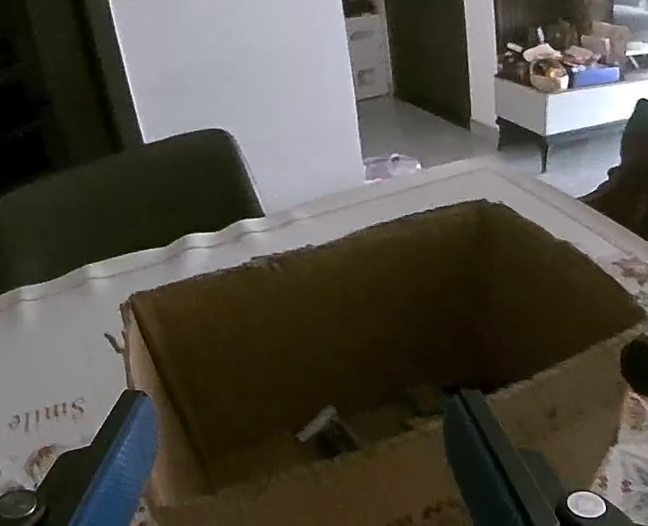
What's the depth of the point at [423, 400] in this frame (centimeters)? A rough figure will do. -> 38cm
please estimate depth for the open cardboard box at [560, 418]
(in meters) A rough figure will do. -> 0.22m
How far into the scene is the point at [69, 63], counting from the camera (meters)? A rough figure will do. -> 1.27m
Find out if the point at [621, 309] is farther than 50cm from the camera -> no
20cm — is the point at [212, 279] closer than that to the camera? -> no
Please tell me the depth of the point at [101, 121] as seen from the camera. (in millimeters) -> 1361mm
